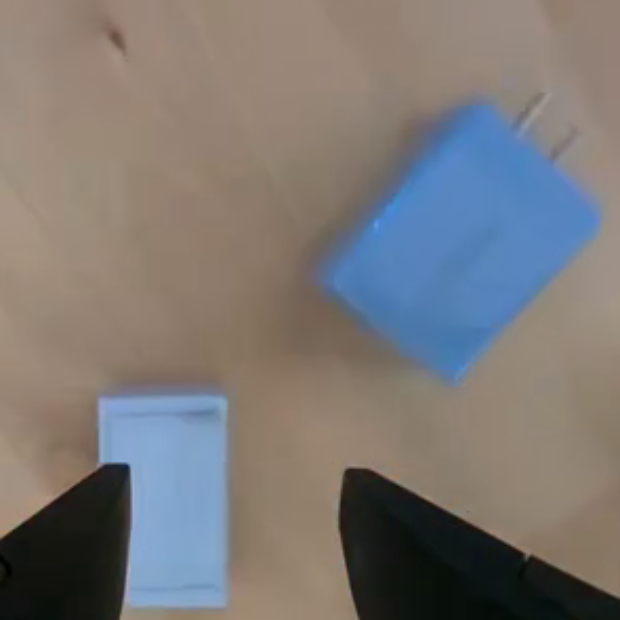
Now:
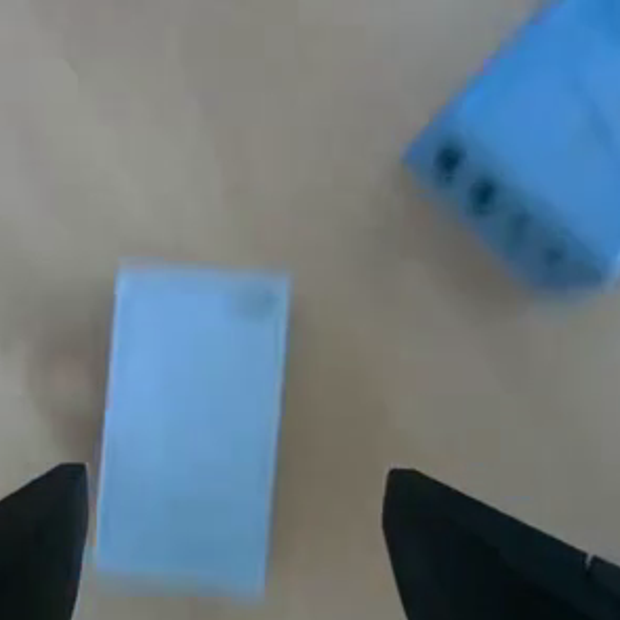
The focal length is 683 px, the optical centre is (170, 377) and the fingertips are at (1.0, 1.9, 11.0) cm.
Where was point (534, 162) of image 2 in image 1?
[396, 309]
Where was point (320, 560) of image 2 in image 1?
[267, 571]
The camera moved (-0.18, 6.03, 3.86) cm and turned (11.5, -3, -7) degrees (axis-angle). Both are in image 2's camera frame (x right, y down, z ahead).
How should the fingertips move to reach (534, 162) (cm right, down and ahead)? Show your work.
In image 1: (396, 309)
Lens distortion: small
Without the rotation = (396, 309) rotated by (-11.5, 3, 7) degrees = (436, 477)
Disparity in y = 477 - 162 = 315 px
Pixels from centre = 477 - 377 = 100 px
Depth = (focal length · move down - pixels from centre · move ahead) / disparity = (683 · 6.03 - 100 · 3.86) / 315 = (4118.49 - 386) / 315 = 3732.49 / 315 = 11.8 cm
Right of the camera = (x - centre x) · depth / focal length = (534 - 170) · 11.8 / 683 = 6.3 cm
Down from the camera = (y - centre y) · depth / focal length = (162 - 377) · 11.8 / 683 = -3.7 cm
From the fingertips = (right, down, depth) - fingertips = (6.3, -3.7, 11.8) - (1.0, 1.9, 11.0) = (5.3, -5.6, 0.8) cm
Between the fingers? no
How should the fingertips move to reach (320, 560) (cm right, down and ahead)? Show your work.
In image 1: (267, 571)
Lens distortion: small
Without the rotation = (267, 571) rotated by (-11.5, 3, 7) degrees = (278, 747)
Disparity in y = 747 - 560 = 187 px
Pixels from centre = 747 - 377 = 370 px
Depth = (focal length · move down - pixels from centre · move ahead) / disparity = (683 · 6.03 - 370 · 3.86) / 187 = (4118.49 - 1428.2) / 187 = 2690.29 / 187 = 14.4 cm
Right of the camera = (x - centre x) · depth / focal length = (320 - 170) · 14.4 / 683 = 3.2 cm
Down from the camera = (y - centre y) · depth / focal length = (560 - 377) · 14.4 / 683 = 3.9 cm
From the fingertips = (right, down, depth) - fingertips = (3.2, 3.9, 14.4) - (1.0, 1.9, 11.0) = (2.2, 2.0, 3.4) cm
Between the fingers? no
